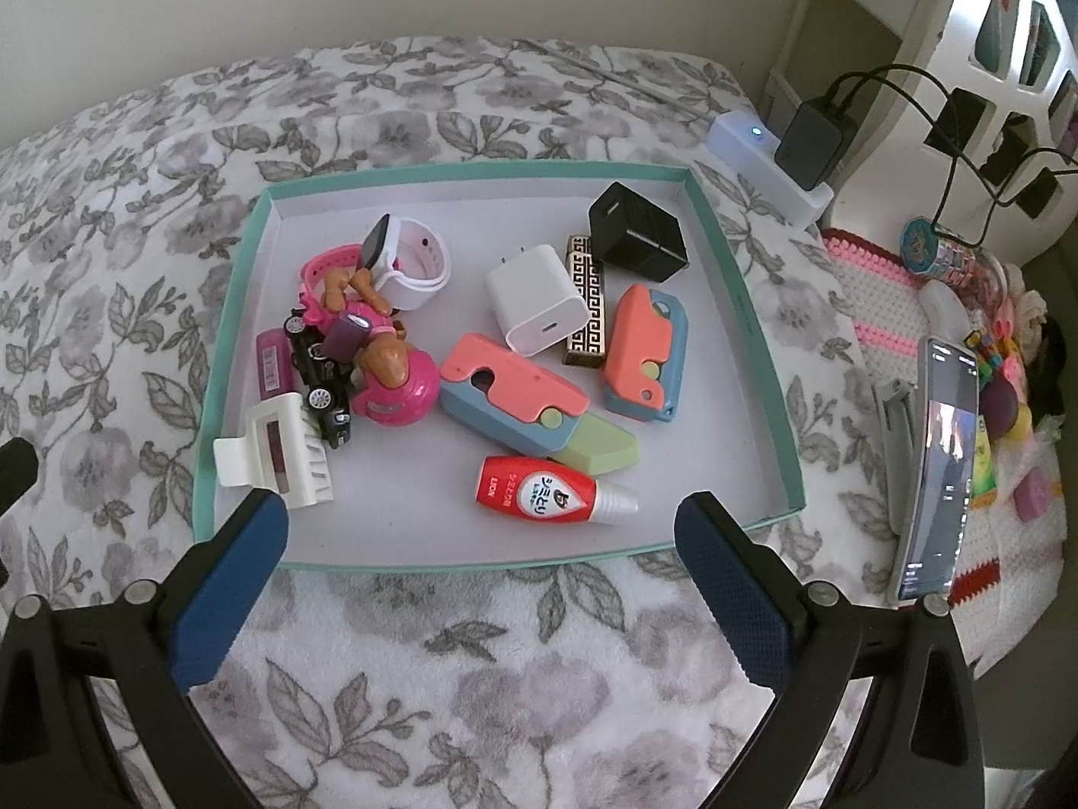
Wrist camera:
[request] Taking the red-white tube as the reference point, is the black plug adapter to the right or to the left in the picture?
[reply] Right.
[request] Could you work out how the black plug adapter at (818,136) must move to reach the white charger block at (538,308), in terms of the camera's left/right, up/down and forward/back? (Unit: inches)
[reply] 8.5 in left, 5.3 in down, 0.9 in back.
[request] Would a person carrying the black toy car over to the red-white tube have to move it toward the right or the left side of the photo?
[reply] Right.
